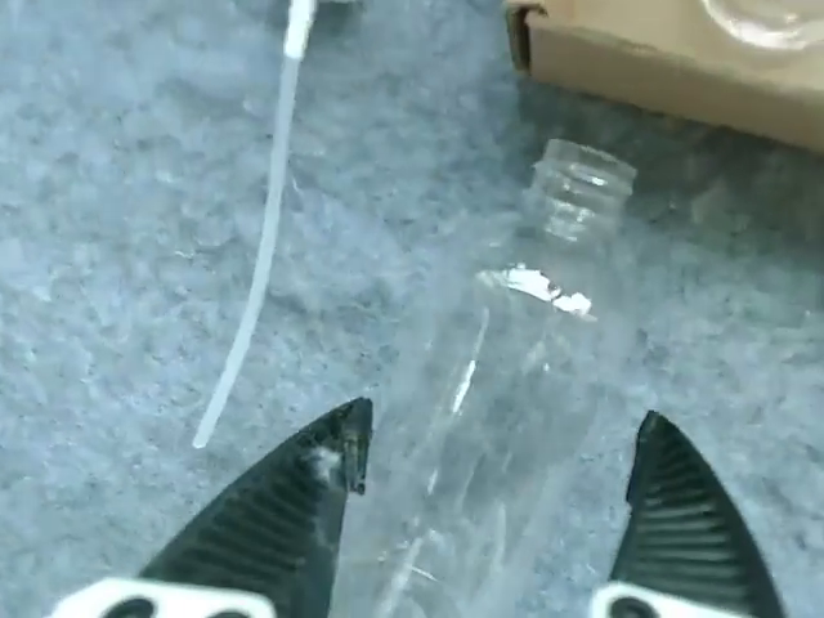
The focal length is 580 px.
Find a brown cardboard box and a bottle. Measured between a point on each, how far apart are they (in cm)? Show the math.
Brown cardboard box: at (650, 54), depth: about 8.6 cm
Bottle: at (493, 398), depth: about 13.4 cm
Difference in the image plane: about 6.1 cm
Depth difference = 13.4 - 8.6 = 4.8 cm
Distance = sqrt(difference in the image plane^2 + depth difference^2) = sqrt(6.1^2 + 4.8^2) = 7.8 cm
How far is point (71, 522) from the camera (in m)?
0.17
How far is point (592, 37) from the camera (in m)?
0.09
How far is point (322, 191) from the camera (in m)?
0.14
